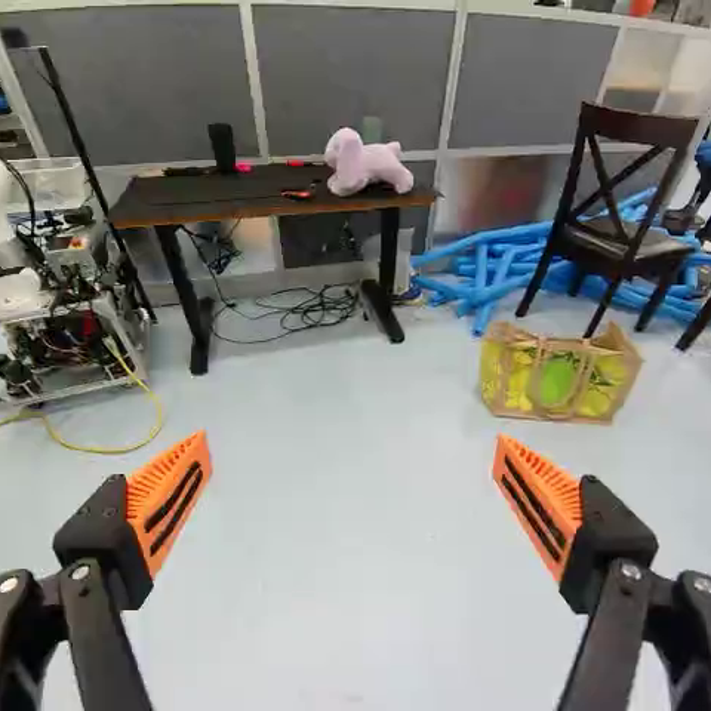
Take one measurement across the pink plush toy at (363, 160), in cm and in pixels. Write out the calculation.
True span ≈ 25.6 cm
Edges: (326, 162), (400, 159)
Apparent span = √((400 − 326)² + (162 − 159)²) = 74 px
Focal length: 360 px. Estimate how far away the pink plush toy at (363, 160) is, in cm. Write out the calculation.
Depth = focal length × true span ÷ apparent span = 360 × 25.6 ÷ 74 = 124.5 cm
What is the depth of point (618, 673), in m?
0.08
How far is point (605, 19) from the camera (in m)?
1.53
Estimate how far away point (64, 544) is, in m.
0.11
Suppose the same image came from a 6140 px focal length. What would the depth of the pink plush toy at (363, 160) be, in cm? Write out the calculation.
Depth = focal length × true span ÷ apparent span = 6140 × 25.6 ÷ 74 = 2124.1 cm
